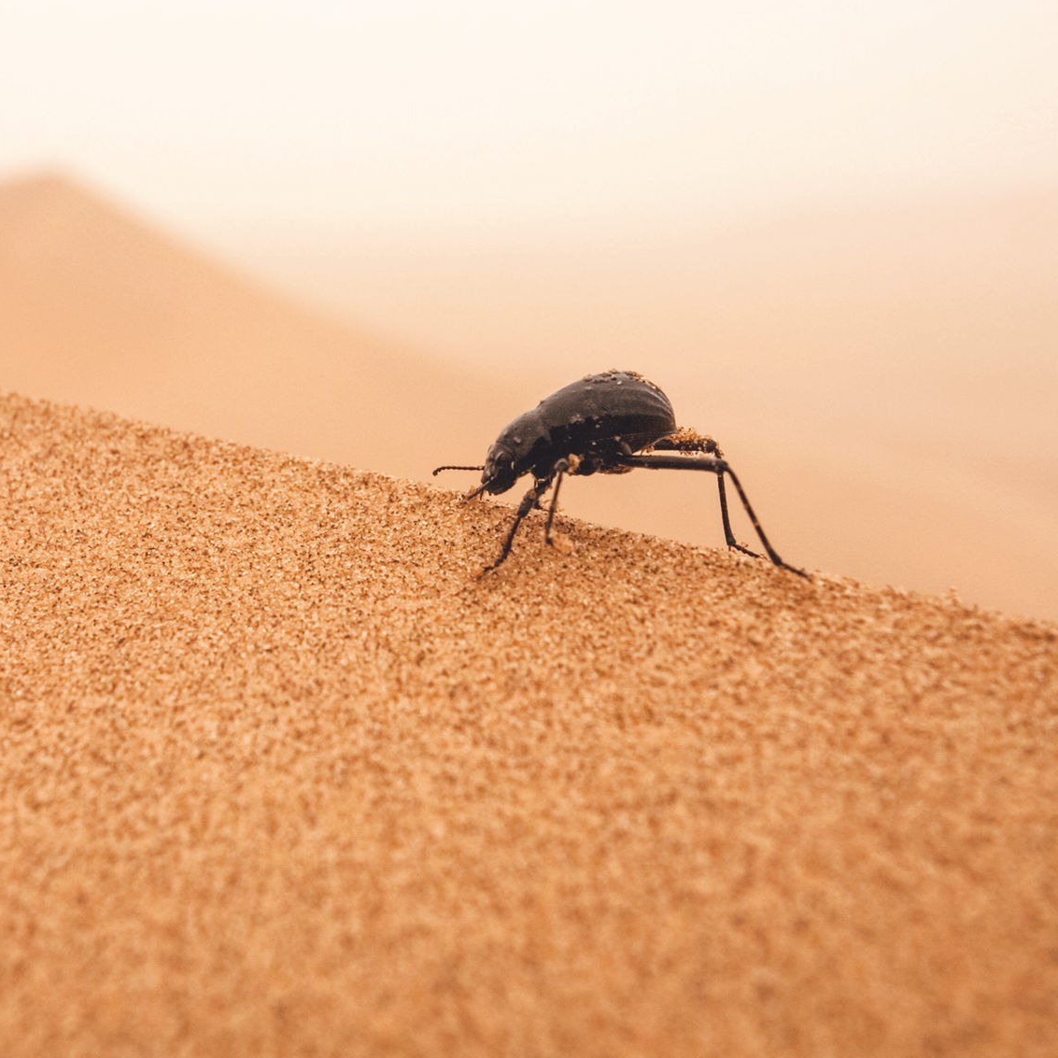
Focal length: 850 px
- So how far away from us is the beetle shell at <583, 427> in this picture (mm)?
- 82 mm
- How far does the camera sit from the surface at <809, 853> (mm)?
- 49 mm
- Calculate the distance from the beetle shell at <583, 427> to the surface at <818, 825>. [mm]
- 42 mm
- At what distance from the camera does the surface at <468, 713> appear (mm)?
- 59 mm
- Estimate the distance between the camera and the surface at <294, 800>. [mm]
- 54 mm
